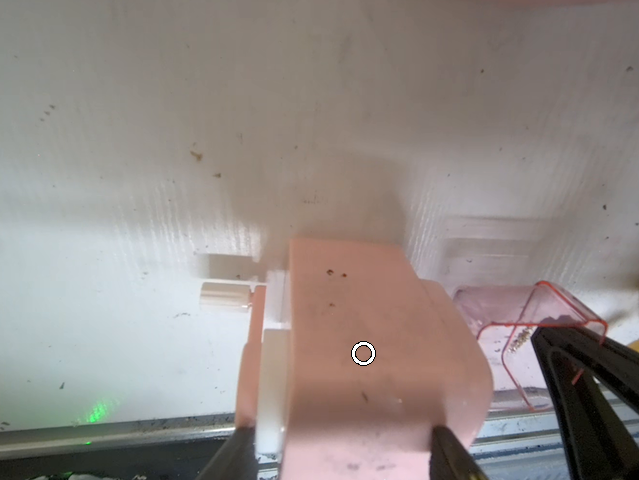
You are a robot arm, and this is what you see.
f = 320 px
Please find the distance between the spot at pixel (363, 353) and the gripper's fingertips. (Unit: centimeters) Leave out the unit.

3

